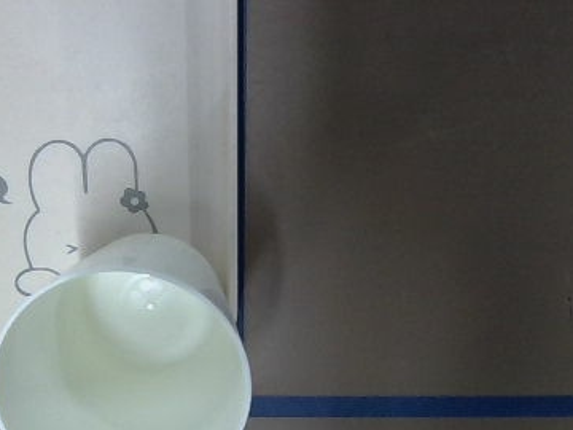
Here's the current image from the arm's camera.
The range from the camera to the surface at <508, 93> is 11.3 inches.
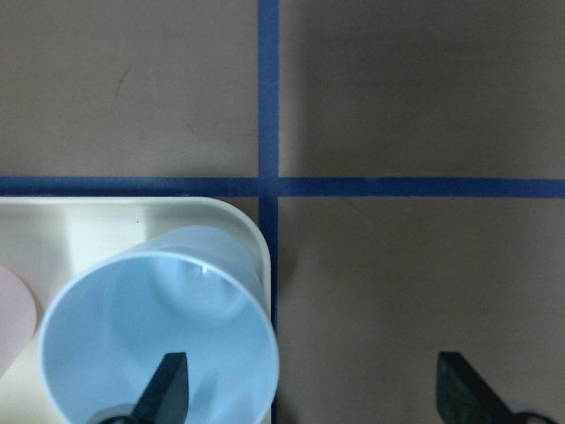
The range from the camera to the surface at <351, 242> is 8.4 inches.
